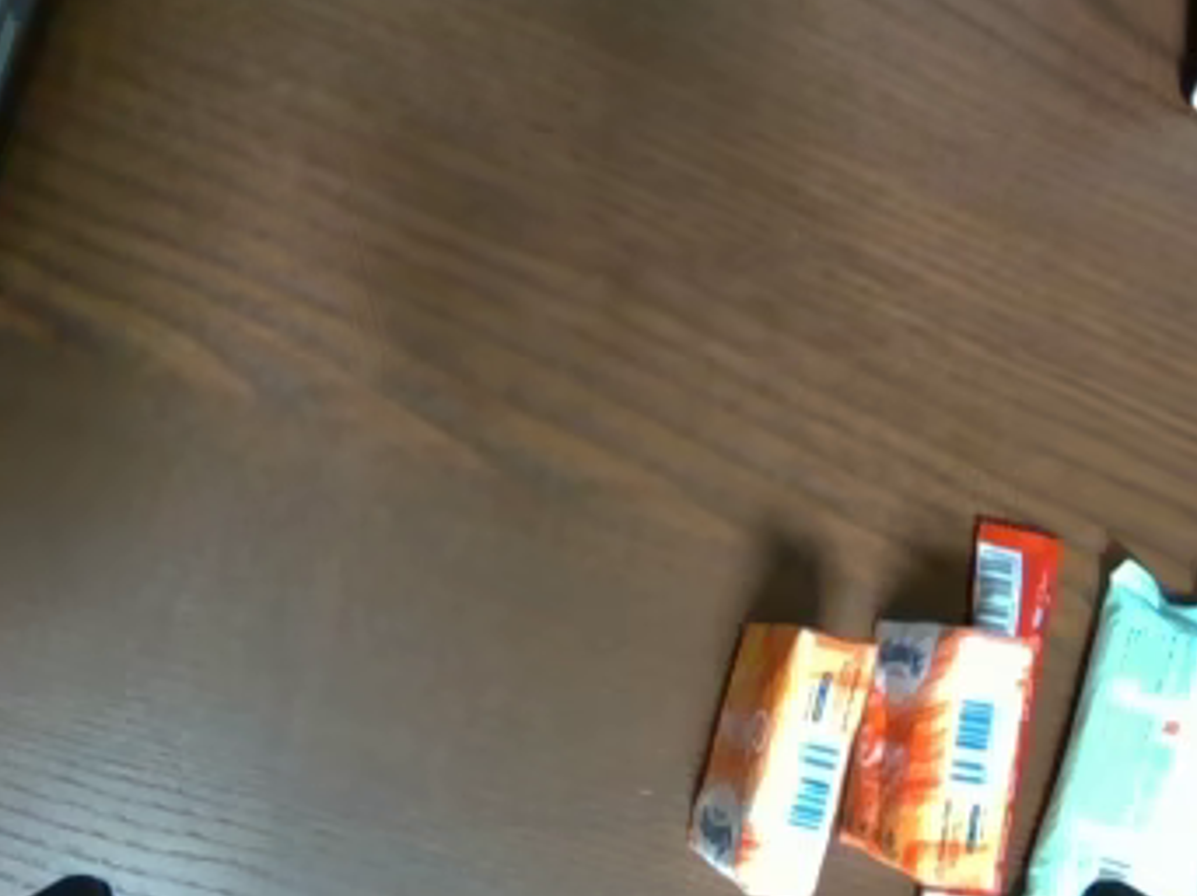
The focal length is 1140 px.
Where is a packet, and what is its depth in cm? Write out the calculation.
Pixel: (789, 726)
Endpoints: (743, 891), (813, 631)
Apparent size = √((813 - 743)² + (891 - 631)²) = 269 px
Physical size ≈ 7.4 cm
Depth = focal length · physical size / apparent size = 1140 · 7.4 / 269 = 31.4 cm
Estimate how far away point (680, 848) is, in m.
0.360
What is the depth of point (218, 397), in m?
0.333
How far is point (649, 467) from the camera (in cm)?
36.1
